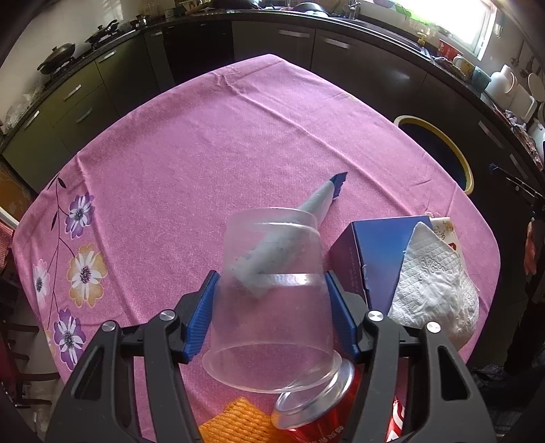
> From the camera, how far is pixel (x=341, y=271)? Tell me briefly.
I'd estimate 14.7 centimeters.
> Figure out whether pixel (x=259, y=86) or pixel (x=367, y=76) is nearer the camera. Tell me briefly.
Closer: pixel (x=259, y=86)
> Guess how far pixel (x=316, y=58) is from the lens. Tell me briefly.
The depth is 59.0 centimeters.
